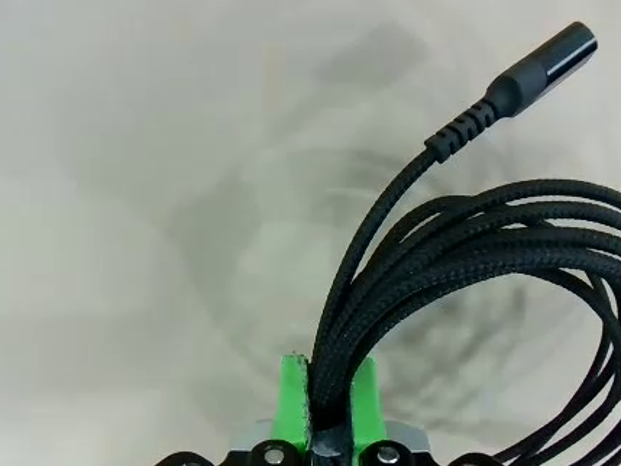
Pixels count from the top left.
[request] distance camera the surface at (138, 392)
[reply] Approximately 199 millimetres
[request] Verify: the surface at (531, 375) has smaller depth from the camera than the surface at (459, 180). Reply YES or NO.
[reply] NO
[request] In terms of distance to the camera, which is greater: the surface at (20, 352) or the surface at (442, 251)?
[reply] The surface at (20, 352)
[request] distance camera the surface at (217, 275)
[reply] Approximately 188 millimetres
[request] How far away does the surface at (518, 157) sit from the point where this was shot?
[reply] Approximately 186 millimetres
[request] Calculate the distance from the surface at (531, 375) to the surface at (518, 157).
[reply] Approximately 98 millimetres
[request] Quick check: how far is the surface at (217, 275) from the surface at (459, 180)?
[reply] Approximately 94 millimetres
